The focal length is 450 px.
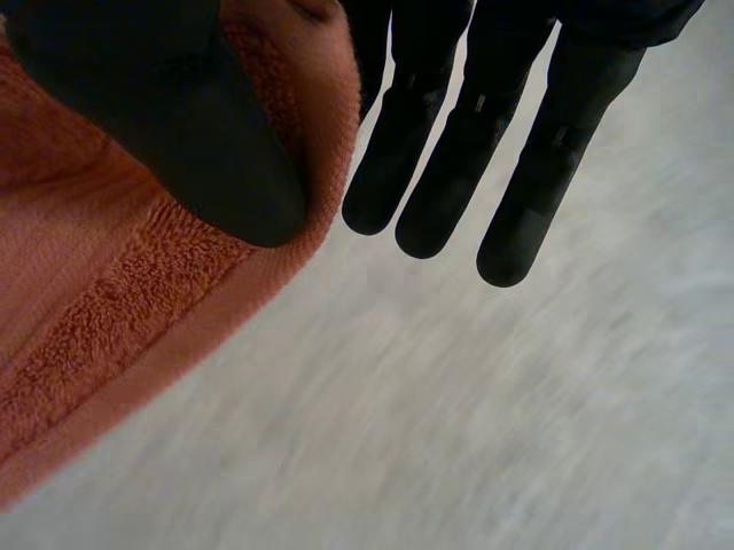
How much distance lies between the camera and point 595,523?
519 millimetres

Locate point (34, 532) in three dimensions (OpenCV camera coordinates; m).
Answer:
(-0.293, 0.233, 0.400)

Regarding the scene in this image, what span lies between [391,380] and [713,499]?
1.450ft

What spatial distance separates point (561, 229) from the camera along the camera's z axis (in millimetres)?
550

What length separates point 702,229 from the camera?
1.963ft

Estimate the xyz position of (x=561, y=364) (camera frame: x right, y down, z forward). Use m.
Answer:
(0.235, 0.111, 0.532)

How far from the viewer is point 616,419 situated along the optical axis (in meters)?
0.541

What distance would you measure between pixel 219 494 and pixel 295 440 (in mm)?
87

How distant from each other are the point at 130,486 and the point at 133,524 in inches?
1.35

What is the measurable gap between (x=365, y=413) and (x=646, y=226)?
0.431m

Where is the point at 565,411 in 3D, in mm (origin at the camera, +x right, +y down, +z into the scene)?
(238, 165, 526)

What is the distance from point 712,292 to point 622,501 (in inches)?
11.62

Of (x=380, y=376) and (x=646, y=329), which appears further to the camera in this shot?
(x=646, y=329)

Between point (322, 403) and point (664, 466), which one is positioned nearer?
point (322, 403)

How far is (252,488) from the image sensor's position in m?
0.446

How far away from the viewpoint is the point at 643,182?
1.917 ft

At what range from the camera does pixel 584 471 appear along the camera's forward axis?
1.718ft

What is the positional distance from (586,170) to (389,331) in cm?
32.7

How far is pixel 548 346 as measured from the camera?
0.531m

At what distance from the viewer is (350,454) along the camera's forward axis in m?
0.468
